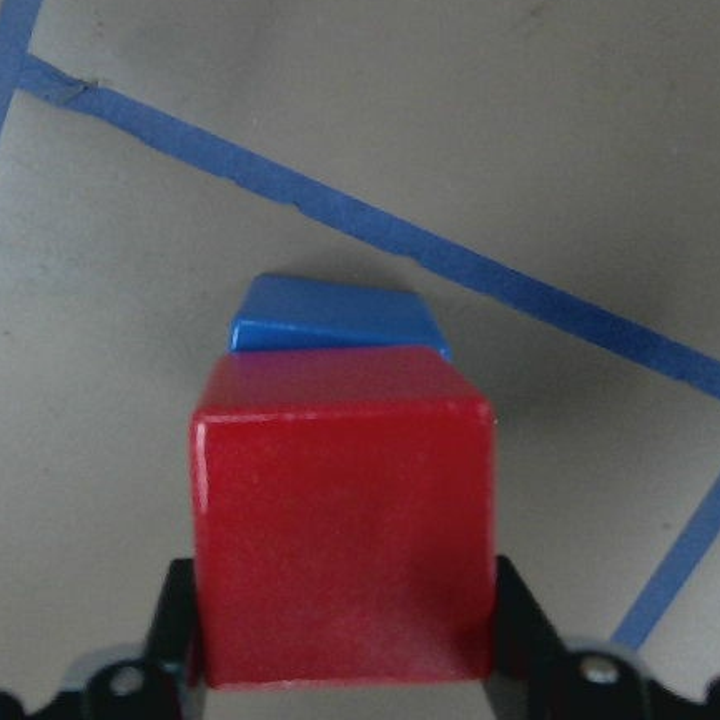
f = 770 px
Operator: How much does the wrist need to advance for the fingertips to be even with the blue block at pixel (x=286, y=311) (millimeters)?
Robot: Roughly 28 millimeters
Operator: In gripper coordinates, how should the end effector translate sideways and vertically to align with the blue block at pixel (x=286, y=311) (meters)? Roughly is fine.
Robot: Left by 0.01 meters, then up by 0.06 meters
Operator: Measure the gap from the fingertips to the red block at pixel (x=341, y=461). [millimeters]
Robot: Roughly 48 millimeters
